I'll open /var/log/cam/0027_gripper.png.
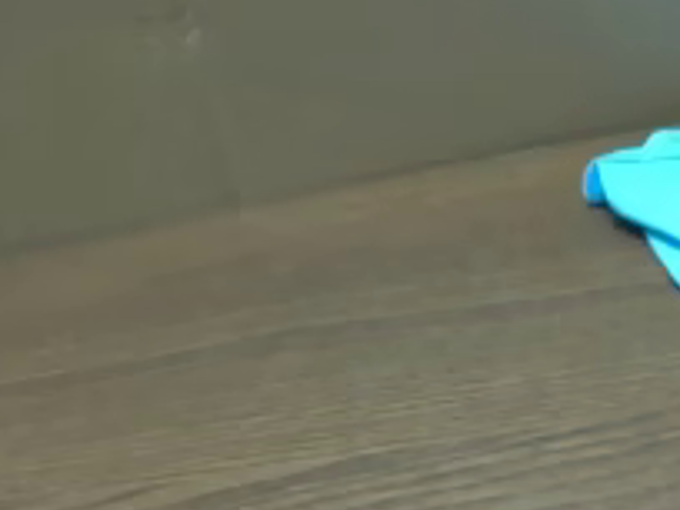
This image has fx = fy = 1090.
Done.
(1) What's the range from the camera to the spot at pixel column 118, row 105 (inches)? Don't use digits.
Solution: Twenty-four inches.
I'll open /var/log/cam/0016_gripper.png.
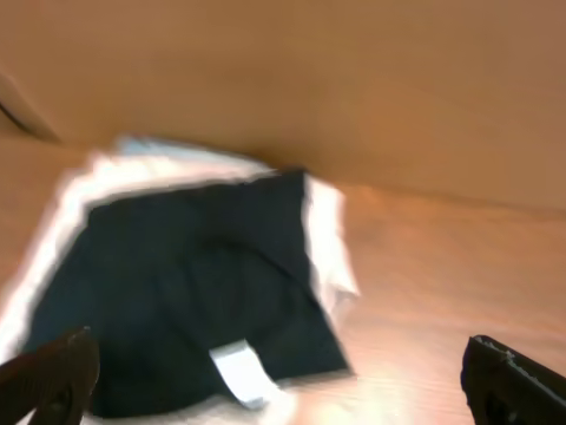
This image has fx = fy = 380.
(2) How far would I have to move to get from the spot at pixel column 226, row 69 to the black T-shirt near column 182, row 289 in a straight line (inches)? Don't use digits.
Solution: Seven inches.
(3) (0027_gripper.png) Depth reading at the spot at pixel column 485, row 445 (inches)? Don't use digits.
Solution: Sixteen inches.
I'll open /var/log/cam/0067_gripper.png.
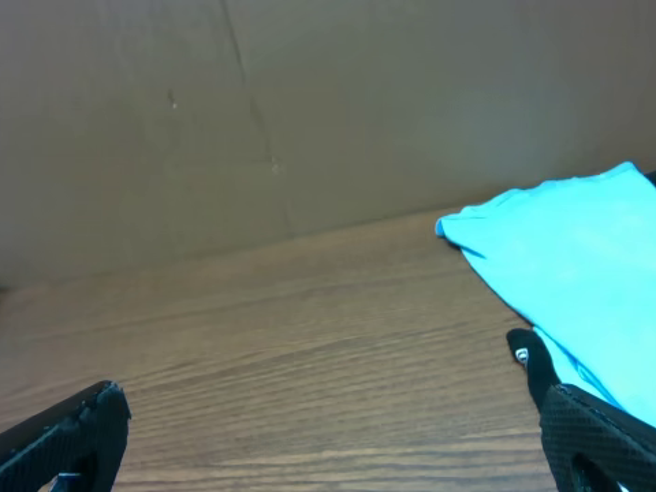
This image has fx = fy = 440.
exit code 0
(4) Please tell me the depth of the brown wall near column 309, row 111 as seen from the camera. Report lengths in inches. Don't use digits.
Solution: Twenty-two inches.
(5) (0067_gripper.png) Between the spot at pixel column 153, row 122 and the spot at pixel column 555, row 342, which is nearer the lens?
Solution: The spot at pixel column 555, row 342.
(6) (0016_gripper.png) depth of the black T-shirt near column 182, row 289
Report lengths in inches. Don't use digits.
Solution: Eleven inches.
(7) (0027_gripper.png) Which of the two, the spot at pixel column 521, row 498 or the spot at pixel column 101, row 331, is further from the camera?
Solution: The spot at pixel column 101, row 331.
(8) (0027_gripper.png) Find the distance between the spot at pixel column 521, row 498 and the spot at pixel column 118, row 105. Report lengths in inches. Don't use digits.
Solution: Fourteen inches.
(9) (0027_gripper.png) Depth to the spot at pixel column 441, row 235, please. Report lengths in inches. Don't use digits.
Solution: Twenty-two inches.
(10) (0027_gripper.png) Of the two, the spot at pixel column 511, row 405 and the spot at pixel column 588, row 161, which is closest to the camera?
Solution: The spot at pixel column 511, row 405.
